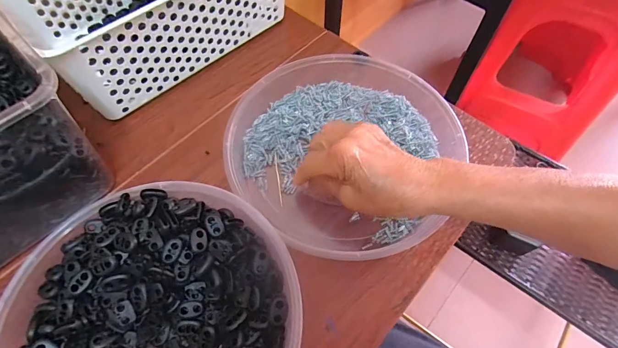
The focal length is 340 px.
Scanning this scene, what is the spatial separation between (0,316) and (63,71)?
0.680ft

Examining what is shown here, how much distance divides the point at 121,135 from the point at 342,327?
303mm

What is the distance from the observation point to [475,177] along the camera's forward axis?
25.5 centimetres

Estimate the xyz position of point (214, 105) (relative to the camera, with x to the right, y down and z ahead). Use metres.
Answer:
(-0.112, -0.081, 0.409)

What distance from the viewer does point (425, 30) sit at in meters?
1.47

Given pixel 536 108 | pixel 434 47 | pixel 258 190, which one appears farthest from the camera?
pixel 434 47

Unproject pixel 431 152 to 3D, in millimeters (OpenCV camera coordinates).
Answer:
(131, -23, 369)

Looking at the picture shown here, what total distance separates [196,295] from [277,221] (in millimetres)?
96

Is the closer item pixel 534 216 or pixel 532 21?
pixel 534 216

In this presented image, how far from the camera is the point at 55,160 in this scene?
28.0cm

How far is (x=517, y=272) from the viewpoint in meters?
0.53

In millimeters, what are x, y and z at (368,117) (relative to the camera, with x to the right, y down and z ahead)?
(68, -64, 394)

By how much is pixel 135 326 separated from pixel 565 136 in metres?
1.01

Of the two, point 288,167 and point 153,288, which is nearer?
point 153,288

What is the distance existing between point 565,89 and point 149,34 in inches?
49.49

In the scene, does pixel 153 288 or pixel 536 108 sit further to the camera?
pixel 536 108

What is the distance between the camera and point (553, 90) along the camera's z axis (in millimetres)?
1151

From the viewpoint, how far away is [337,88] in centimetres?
41.2

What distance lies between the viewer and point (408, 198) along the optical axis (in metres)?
0.26

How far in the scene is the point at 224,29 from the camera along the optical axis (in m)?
0.41

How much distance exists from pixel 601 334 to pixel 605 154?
201.9 cm

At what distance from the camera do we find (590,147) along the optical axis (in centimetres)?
202.1

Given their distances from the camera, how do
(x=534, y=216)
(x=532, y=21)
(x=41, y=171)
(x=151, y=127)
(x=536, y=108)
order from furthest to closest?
1. (x=536, y=108)
2. (x=532, y=21)
3. (x=151, y=127)
4. (x=41, y=171)
5. (x=534, y=216)
